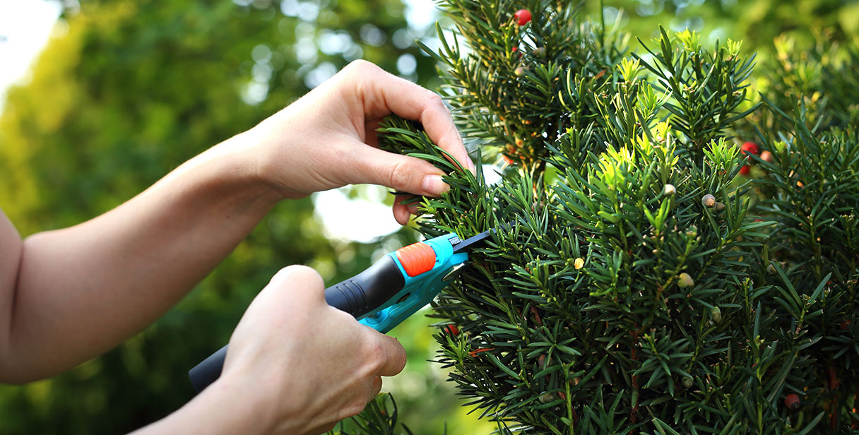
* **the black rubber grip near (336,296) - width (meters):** 0.02
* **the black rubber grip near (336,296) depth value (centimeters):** 42
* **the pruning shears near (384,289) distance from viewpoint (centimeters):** 42
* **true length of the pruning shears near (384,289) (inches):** 8
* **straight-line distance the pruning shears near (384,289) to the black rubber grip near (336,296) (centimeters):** 3
